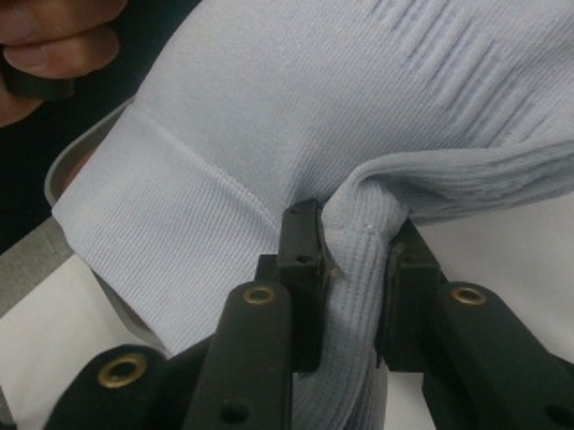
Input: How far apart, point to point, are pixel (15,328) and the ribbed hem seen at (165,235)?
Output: 27.5 cm
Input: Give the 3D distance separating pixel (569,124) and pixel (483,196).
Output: 2.3 cm
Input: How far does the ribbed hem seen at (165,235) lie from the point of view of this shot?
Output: 13.6 cm
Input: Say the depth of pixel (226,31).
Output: 11.5 cm
